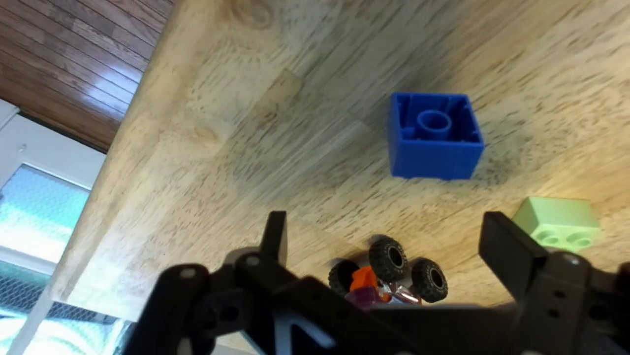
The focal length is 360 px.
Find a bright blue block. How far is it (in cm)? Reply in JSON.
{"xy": [432, 159], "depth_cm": 13.8}
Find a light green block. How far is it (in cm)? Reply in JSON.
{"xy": [561, 222], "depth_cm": 18.8}
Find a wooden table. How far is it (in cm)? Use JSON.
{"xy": [299, 167], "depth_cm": 19.4}
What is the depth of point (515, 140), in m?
0.171
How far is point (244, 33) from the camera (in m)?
0.141
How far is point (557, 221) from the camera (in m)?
0.188
